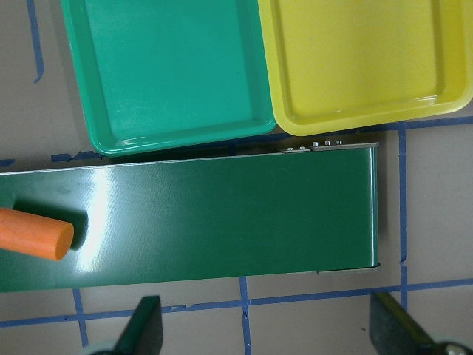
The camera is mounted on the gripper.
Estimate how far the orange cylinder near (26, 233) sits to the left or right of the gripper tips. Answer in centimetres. Left 25.7cm.
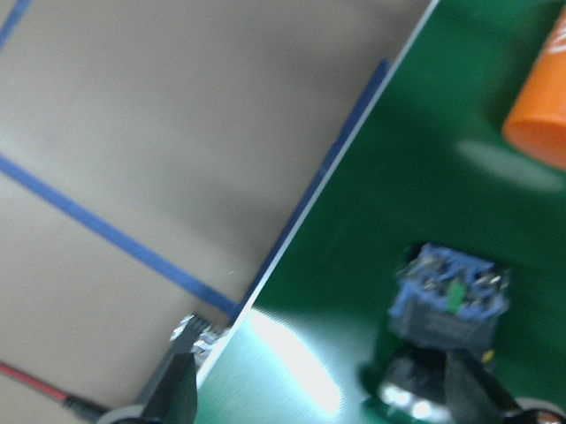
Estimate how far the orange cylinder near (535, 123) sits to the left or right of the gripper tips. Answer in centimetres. Right 8.8cm.
